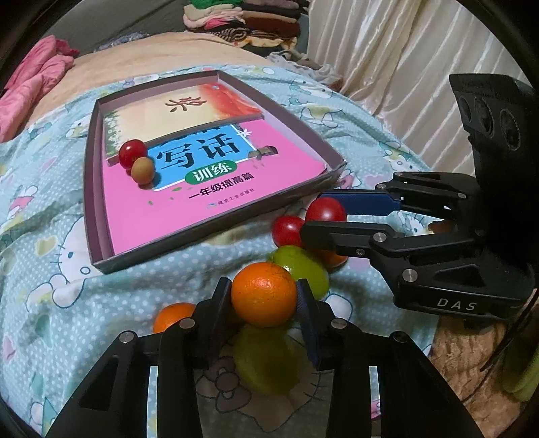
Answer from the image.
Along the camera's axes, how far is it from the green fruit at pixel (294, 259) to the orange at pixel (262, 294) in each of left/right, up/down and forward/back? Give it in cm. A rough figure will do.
2 centimeters to the left, 1 centimeter down and 4 centimeters back.

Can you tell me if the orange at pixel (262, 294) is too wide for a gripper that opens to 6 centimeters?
No.

